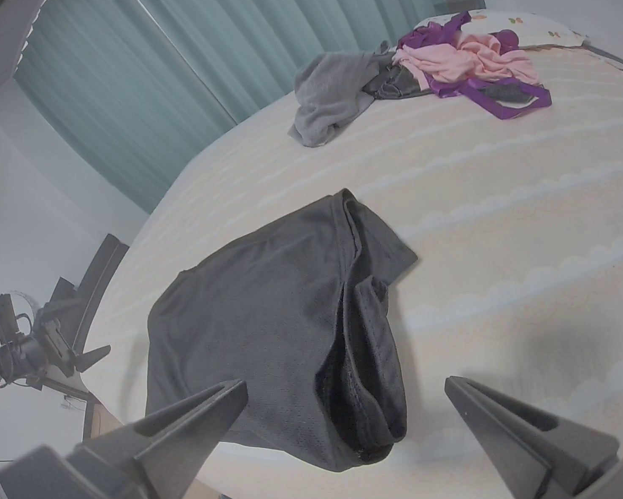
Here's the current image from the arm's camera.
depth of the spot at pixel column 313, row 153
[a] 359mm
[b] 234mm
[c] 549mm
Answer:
a
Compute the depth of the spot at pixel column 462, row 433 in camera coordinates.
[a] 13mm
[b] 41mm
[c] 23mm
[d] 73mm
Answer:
d
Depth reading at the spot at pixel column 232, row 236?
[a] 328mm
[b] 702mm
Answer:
a
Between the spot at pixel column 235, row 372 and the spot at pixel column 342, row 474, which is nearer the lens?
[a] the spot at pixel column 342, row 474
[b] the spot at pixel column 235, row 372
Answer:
a
